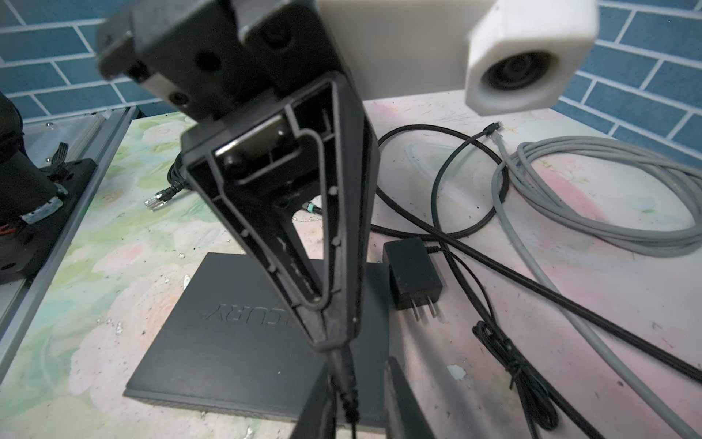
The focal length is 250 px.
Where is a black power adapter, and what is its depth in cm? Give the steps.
Pixel: (415, 282)
Endpoints: (390, 284), (437, 272)
Size in the image = sqrt((437 - 390)**2 + (284 - 272)**2) = 49 px
Real size ~ 3.8 cm
Distance = focal length * real size / size in the image = 250 * 3.8 / 49 = 19.4 cm
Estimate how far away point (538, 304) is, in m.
0.202
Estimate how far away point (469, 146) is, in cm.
36.1
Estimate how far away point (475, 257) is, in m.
0.207
